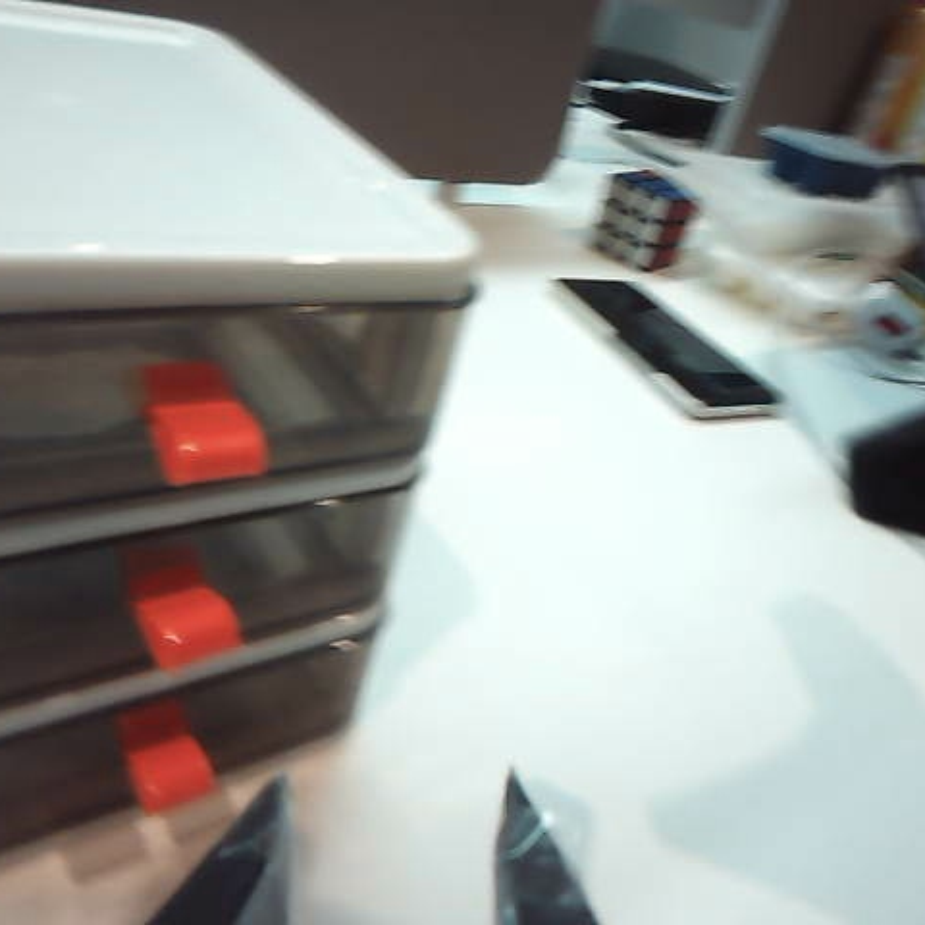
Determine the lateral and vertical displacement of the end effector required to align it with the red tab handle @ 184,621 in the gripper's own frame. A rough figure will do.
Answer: 5 centimeters left, 4 centimeters down
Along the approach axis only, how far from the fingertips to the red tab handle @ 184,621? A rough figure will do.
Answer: 8 centimeters
